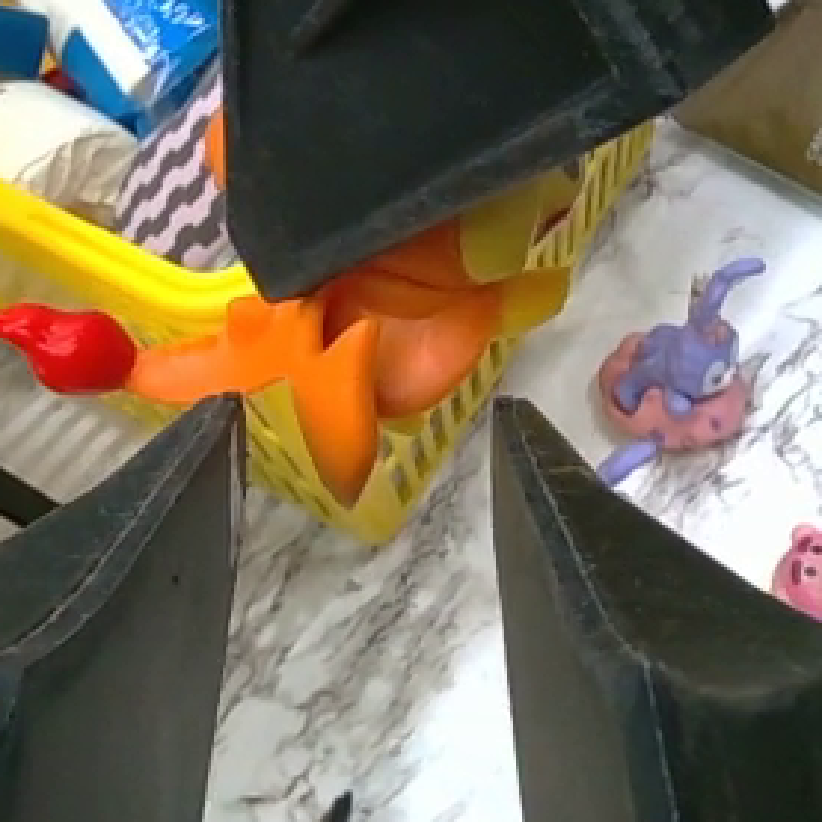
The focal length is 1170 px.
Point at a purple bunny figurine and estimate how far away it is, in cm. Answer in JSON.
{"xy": [675, 393], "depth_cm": 47.3}
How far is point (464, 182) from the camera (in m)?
0.11
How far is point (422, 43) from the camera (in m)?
0.11
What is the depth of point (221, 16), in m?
0.13
